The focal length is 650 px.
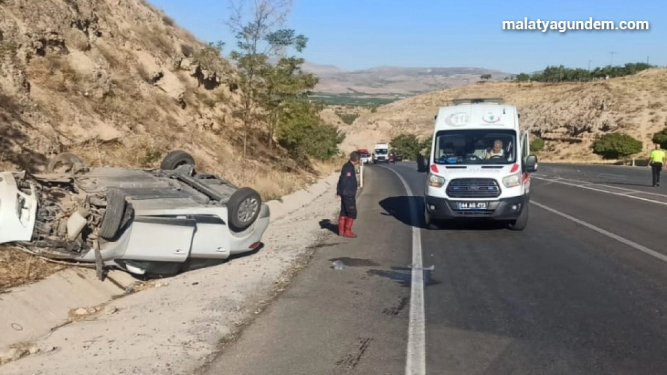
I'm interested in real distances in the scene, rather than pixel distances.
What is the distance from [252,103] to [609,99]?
202ft

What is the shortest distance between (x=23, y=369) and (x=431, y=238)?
28.6ft

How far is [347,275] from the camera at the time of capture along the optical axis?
376 inches

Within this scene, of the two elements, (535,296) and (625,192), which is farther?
(625,192)

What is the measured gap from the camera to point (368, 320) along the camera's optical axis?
7105 millimetres

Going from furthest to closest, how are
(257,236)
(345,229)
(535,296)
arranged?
(345,229) > (257,236) > (535,296)

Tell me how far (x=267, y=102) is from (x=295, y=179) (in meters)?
3.61

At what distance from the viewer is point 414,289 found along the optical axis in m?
8.54

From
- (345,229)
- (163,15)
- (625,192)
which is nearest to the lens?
(345,229)

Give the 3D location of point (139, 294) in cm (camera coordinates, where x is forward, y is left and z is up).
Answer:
(869, 261, -143)

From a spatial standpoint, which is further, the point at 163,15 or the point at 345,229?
the point at 163,15

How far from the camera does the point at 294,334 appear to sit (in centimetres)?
657

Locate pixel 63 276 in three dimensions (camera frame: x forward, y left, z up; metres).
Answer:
(8.18, 3.40, -1.12)

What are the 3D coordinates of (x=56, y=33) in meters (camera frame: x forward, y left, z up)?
(19.42, 8.30, 4.61)

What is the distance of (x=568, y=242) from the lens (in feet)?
39.4

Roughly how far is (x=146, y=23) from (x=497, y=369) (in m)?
27.0

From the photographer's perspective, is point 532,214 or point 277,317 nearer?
point 277,317

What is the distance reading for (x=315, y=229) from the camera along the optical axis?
1449 centimetres

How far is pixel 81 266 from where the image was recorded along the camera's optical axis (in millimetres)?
8555

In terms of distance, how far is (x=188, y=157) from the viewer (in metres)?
12.5

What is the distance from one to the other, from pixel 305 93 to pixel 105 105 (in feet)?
37.9

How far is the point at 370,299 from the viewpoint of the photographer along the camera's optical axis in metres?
8.05

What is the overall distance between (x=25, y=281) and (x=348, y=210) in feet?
22.9
